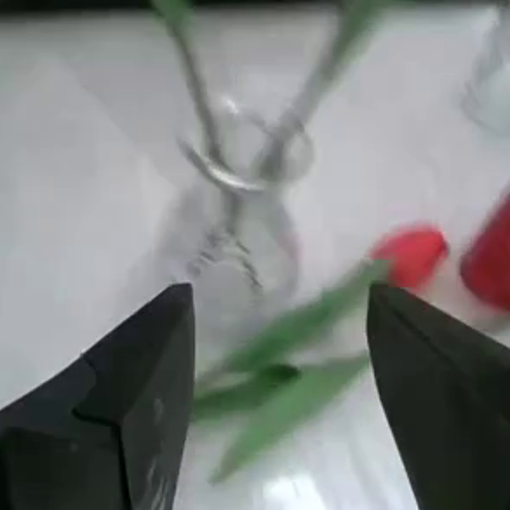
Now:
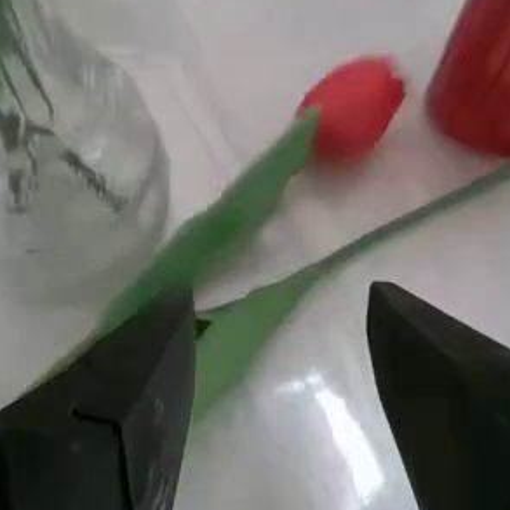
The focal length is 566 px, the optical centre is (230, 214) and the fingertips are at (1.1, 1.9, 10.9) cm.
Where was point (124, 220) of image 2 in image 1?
[257, 295]
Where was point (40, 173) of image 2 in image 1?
[218, 263]
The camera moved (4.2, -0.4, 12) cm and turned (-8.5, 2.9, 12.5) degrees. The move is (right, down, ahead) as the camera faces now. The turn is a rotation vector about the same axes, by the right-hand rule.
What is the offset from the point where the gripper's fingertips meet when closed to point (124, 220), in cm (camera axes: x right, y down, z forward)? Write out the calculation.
Same point in image 1: (257, 295)
Lens distortion: small
With the camera's turn undone = (257, 295) rotated by (8.5, -2.9, -12.5) degrees = (236, 207)
Shift in x = 236 − 124 = 112 px
Pixels from centre = 236 − 230 = 6 px
Depth = (focal length × move right − pixels from centre × move ahead) ÷ shift = (566 × 4.2 − 6 × 12) ÷ 112 = (2377.2 − 72) ÷ 112 = 2305.2 ÷ 112 = 20.6 cm
Right of the camera = (x − centre x) × depth ÷ focal length = (124 − 230) × 20.6 ÷ 566 = -3.9 cm
Down from the camera = (y − centre y) × depth ÷ focal length = (220 − 214) × 20.6 ÷ 566 = 0.2 cm
From the fingertips = (right, down, depth) − fingertips = (-3.9, 0.2, 20.6) − (1.1, 1.9, 10.9) = (-5.0, -1.7, 9.7) cm
Between the fingers? no
